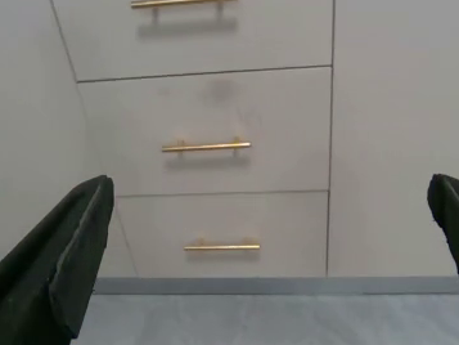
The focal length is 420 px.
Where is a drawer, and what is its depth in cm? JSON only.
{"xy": [265, 30], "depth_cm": 65.9}
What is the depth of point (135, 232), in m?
0.933
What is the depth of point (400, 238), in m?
0.900
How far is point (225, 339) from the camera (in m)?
0.909
